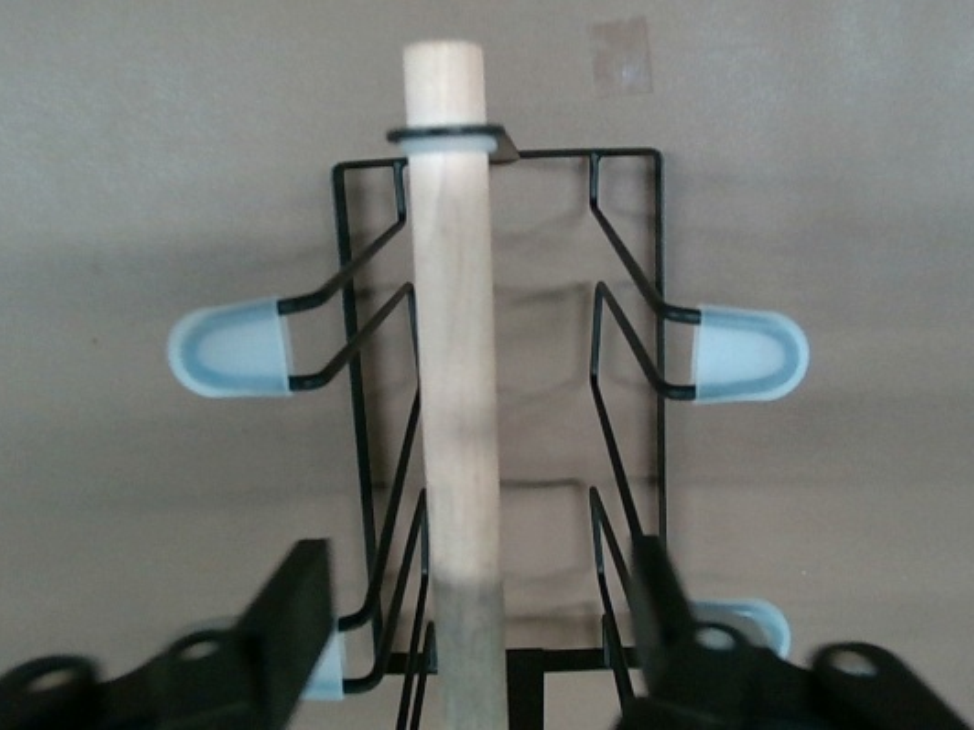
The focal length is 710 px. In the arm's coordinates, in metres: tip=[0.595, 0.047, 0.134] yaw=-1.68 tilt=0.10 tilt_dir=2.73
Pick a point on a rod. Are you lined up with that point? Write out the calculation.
Rod: at (475, 622)
Going straight down, the gripper lands at: (481, 566)
Offset right in the image ≈ 0.001 m
Offset up in the image ≈ 0.006 m (measured in the arm's xy plane; from this camera angle, the point appears below the landing spot)
Image right, in the arm's axes = (cos(yaw), sin(yaw)) = (cos(-1.68), sin(-1.68)) = (-0.109, -0.994)
Image up, in the arm's axes = (-sin(yaw), cos(yaw)) = (0.994, -0.109)
Move = offset right · image right + offset up · image up = 0.001 · (-0.109, -0.994) + 0.006 · (0.994, -0.109) = (0.006, -0.002) m
New position = tip + move = (0.595, 0.047) + (0.006, -0.002) = (0.601, 0.045) m
Distance to move = √(0.006² + (-0.002)²) = 0.006 m
Lined up (within 0.02 m)? 0.006 < 0.02, so yes
